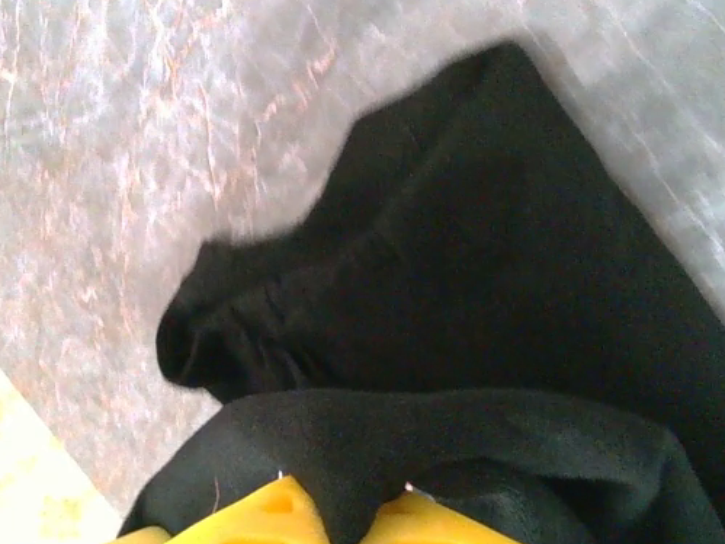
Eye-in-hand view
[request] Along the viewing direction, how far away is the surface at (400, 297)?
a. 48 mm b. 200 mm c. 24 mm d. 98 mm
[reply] b
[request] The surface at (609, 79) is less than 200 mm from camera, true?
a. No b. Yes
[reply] b
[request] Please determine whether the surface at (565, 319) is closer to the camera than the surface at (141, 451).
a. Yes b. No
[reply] a
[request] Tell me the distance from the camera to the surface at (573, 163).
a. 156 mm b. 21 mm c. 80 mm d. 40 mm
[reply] a
